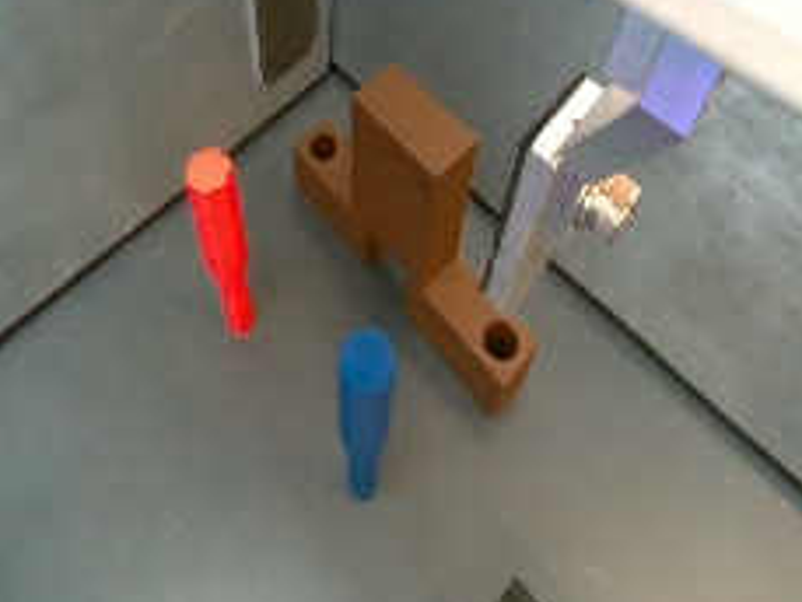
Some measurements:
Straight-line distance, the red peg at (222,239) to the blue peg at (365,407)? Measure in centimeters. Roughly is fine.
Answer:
I get 11 centimeters.
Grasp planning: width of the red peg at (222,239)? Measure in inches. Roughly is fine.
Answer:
Somewhere near 1 inch.
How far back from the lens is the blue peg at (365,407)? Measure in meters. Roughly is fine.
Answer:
0.21 meters, roughly.
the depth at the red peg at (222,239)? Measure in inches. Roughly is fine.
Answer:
11 inches.
